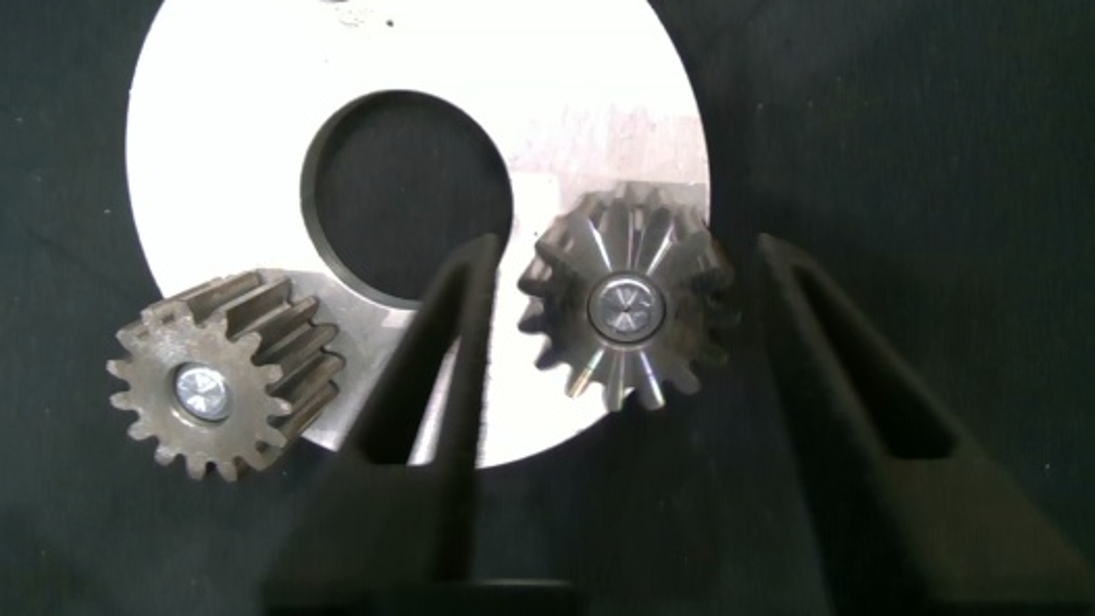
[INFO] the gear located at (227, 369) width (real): 4 cm.
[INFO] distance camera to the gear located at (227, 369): 14 cm.
